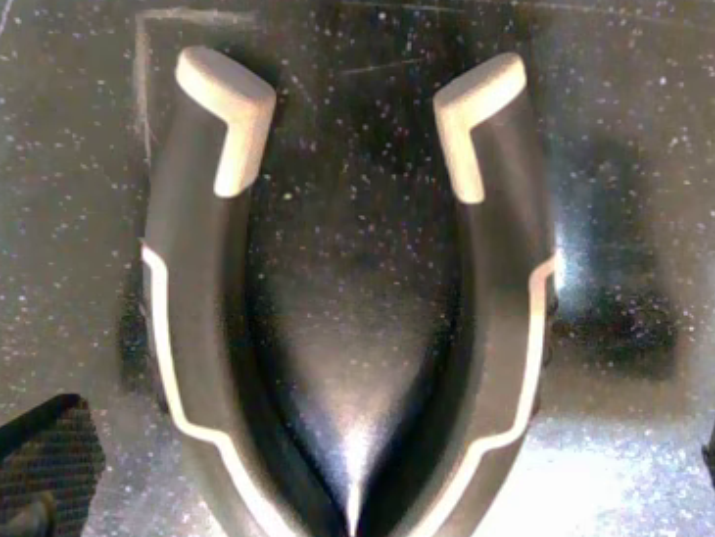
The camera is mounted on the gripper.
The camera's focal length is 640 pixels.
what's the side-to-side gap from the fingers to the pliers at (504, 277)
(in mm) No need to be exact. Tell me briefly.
15 mm right or so.
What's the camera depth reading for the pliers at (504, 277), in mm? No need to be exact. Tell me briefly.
Roughly 83 mm.
